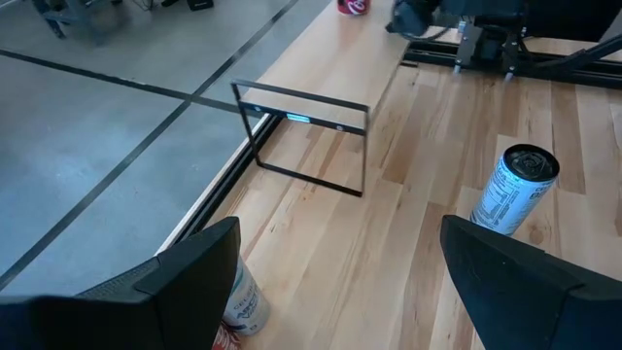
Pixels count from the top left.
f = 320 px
[request] what's the side-to-side gap from the fingers to the can at <523, 176>
Answer in m.
[reply] right by 0.209 meters
[request] What's the distance from my viewpoint to the can at <523, 176>? Answer in m.
[reply] roughly 0.326 meters
